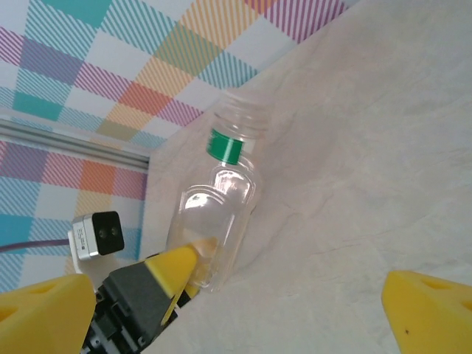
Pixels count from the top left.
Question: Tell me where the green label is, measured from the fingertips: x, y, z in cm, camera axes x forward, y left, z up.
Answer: (10.9, 0.8, 5.6)

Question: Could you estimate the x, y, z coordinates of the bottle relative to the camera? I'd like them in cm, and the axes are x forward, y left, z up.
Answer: (22.9, 1.1, -1.5)

